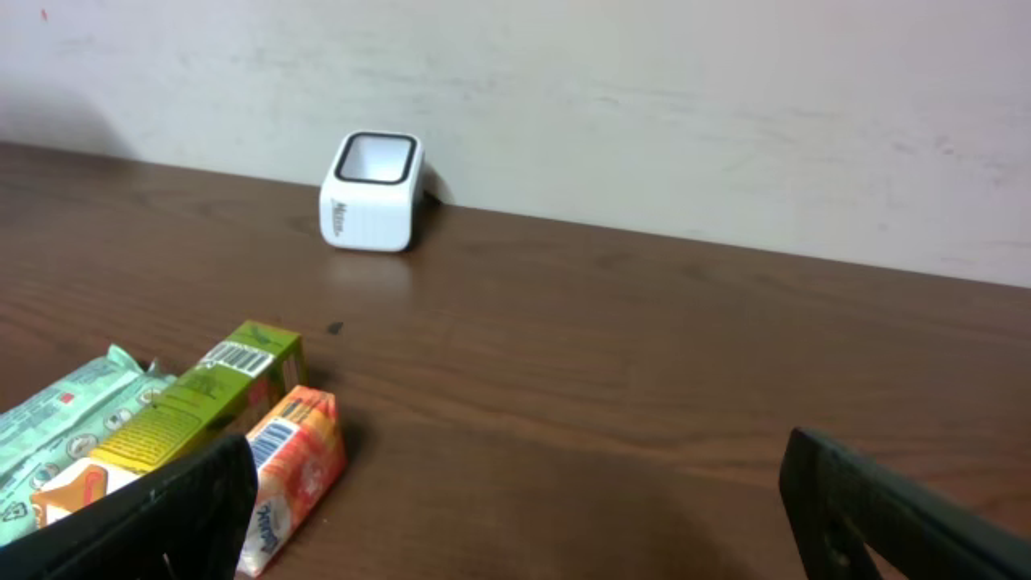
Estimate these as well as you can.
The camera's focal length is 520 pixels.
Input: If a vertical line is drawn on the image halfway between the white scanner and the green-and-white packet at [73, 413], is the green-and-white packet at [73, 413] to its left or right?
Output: Left.
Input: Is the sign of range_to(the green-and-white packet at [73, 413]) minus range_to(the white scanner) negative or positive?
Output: Negative.
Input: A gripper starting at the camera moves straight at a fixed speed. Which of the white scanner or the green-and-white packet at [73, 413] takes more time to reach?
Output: The white scanner.
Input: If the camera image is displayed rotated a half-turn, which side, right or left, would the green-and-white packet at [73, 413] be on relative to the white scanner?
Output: Right.
